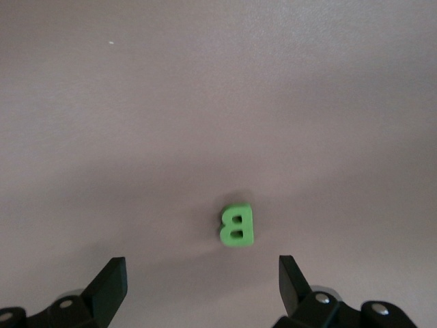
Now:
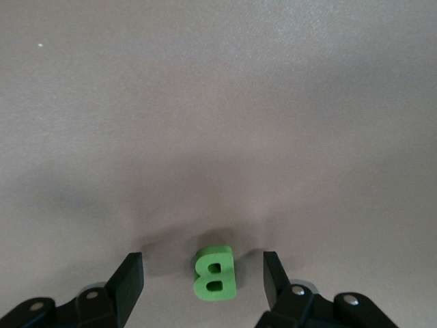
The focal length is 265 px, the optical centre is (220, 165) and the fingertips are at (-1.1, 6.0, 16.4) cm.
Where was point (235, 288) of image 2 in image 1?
[252, 237]
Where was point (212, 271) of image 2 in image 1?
[235, 222]
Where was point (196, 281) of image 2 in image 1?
[222, 230]
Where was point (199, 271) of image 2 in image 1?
[225, 221]
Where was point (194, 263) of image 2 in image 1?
[221, 214]
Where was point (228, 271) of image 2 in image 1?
[247, 222]
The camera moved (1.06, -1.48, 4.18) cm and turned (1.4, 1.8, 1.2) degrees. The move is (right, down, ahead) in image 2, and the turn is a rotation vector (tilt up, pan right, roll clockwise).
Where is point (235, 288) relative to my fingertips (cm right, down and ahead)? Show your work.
Same point in image 1: (252, 237)
Lens distortion: small
With the camera's turn undone = (252, 237) rotated by (-1.4, -1.8, -1.2) degrees = (245, 243)
Disparity in y = 243 - 288 = -45 px
Pixels from centre = 243 - 165 = 78 px
Depth = (focal length * move down - pixels from centre * move ahead) / disparity = (265 * (-1.48) - 78 * 4.18) / (-45) = (-392.2 - 326.04) / (-45) = -718.24 / (-45) = 16.0 cm
Right of the camera = (x - centre x) * depth / focal length = (235 - 220) * 16.0 / 265 = 0.9 cm
Down from the camera = (y - centre y) * depth / focal length = (288 - 165) * 16.0 / 265 = 7.4 cm
Offset = (right, down, depth) - fingertips = (0.9, 7.4, 16.0) - (-1.1, 6.0, 16.4) = (2.0, 1.4, -0.4) cm
Would closing now pinch that exact spot? maybe
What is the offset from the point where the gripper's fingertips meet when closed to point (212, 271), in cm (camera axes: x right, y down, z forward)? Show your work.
Same point in image 1: (235, 222)
Lens distortion: small
With the camera's turn undone = (235, 222) rotated by (-1.4, -1.8, -1.2) degrees = (228, 228)
Disparity in y = 228 - 271 = -43 px
Pixels from centre = 228 - 165 = 63 px
Depth = (focal length * move down - pixels from centre * move ahead) / disparity = (265 * (-1.48) - 63 * 4.18) / (-43) = (-392.2 - 263.34) / (-43) = -655.54 / (-43) = 15.2 cm
Right of the camera = (x - centre x) * depth / focal length = (212 - 220) * 15.2 / 265 = -0.5 cm
Down from the camera = (y - centre y) * depth / focal length = (271 - 165) * 15.2 / 265 = 6.1 cm
Offset = (right, down, depth) - fingertips = (-0.5, 6.1, 15.2) - (-1.1, 6.0, 16.4) = (0.6, 0.1, -1.2) cm
Would closing now pinch that exact spot? yes
